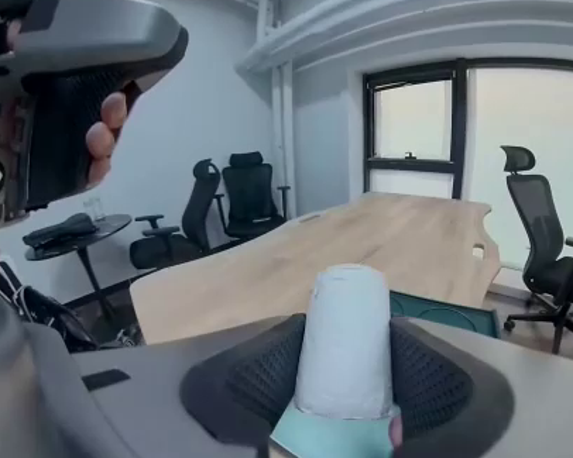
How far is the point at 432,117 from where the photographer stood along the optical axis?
1.332m

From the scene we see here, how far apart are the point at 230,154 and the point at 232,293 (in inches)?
76.25

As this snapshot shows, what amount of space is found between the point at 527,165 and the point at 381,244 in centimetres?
124.2

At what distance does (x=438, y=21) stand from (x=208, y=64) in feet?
6.616

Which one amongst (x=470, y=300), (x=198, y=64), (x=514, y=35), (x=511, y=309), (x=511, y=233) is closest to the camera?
(x=470, y=300)

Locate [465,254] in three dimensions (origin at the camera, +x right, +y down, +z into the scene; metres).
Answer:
(0.482, 0.085, 0.447)

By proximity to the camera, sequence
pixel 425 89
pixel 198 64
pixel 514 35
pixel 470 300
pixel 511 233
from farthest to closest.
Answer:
pixel 198 64
pixel 425 89
pixel 511 233
pixel 514 35
pixel 470 300

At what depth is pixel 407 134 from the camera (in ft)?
5.146

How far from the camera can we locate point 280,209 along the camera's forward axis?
232.5 cm

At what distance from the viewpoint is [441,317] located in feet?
0.732

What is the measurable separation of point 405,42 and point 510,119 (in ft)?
3.316

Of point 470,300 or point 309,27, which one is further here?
point 309,27

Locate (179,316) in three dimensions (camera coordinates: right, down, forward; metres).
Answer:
(-0.221, 0.176, 0.424)

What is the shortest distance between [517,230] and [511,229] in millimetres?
50

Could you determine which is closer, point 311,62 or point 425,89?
point 425,89

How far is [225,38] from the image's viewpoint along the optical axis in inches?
67.31

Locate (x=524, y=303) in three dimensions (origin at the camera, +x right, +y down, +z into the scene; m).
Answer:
(1.668, 0.639, 0.889)

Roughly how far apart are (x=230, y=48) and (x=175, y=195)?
1538 millimetres

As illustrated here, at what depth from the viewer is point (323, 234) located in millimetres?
720

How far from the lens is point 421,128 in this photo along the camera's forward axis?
144.6 cm

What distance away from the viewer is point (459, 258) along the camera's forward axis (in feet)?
1.429

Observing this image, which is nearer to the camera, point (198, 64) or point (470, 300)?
point (470, 300)

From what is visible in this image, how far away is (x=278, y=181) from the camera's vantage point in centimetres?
234.2
